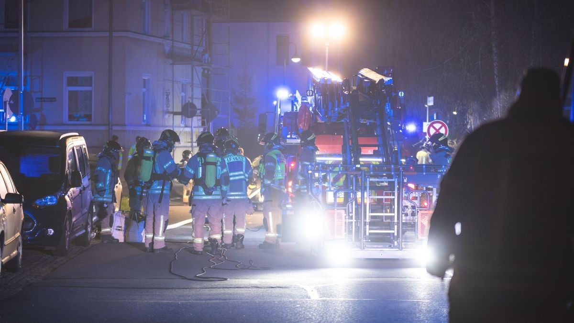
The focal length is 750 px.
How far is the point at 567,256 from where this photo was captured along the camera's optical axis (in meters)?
3.40

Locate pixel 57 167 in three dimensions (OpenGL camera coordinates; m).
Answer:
(-3.66, -0.09, -11.99)

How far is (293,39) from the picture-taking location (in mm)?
60125

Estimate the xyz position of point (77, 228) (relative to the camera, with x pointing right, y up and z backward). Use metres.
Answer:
(-3.48, -1.11, -12.50)

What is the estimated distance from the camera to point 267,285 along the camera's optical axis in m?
9.44

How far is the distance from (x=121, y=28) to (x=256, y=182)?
11266mm

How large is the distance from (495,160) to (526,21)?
1883 cm

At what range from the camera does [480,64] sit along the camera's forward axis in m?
24.2

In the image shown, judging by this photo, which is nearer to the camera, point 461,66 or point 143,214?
point 143,214

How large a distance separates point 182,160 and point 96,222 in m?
9.48

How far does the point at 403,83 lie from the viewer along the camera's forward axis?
106ft

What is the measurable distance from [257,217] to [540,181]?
16.6 metres

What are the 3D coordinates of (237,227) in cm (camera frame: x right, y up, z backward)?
(-85, -113, -1298)

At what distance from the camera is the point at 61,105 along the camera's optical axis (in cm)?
3259

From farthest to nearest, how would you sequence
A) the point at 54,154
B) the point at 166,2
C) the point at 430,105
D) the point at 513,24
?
the point at 166,2 > the point at 430,105 > the point at 513,24 > the point at 54,154

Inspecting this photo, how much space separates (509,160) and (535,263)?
495 millimetres

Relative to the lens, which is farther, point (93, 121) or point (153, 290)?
point (93, 121)

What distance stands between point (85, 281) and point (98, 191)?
14.1 feet

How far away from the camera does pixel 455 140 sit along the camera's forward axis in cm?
3158

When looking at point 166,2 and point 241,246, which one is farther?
point 166,2

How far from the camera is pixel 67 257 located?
11.8m

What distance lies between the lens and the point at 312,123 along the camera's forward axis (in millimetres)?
16078

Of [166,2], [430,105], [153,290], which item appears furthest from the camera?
[166,2]
